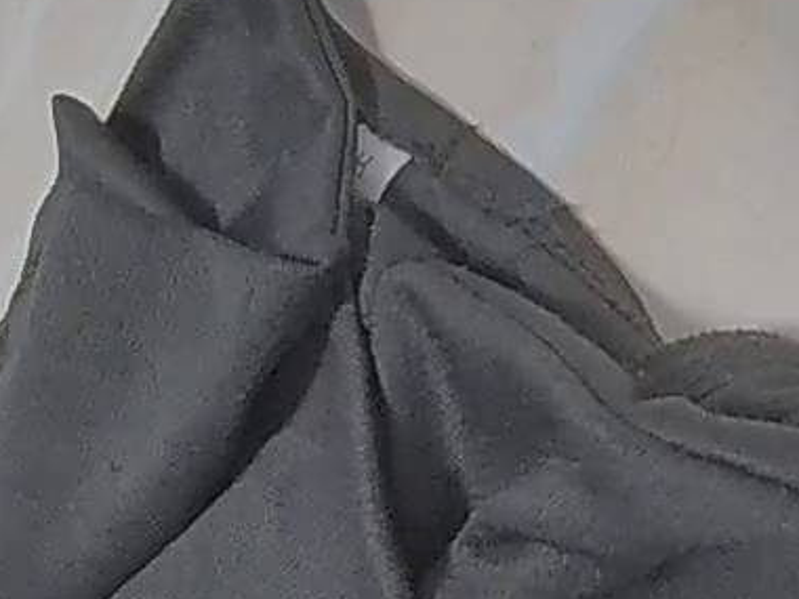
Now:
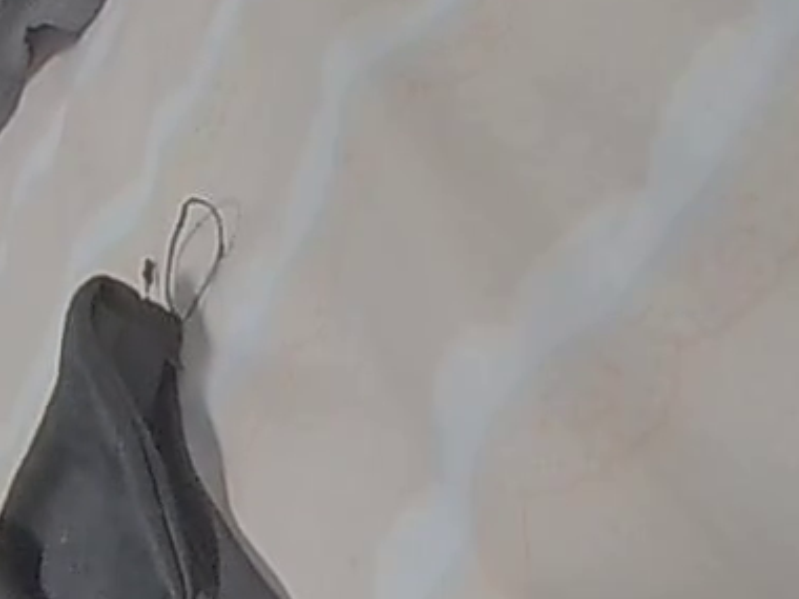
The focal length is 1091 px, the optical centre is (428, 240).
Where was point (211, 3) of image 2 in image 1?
out of view
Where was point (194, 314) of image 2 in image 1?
out of view
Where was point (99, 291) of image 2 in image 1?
out of view
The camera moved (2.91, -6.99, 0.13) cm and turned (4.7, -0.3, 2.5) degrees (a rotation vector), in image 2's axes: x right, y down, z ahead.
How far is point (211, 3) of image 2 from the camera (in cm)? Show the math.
Match in image 1: out of view, so can't triangulate
Depth: about 28.1 cm
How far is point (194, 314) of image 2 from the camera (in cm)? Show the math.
Match in image 1: out of view, so can't triangulate
Depth: about 23.8 cm
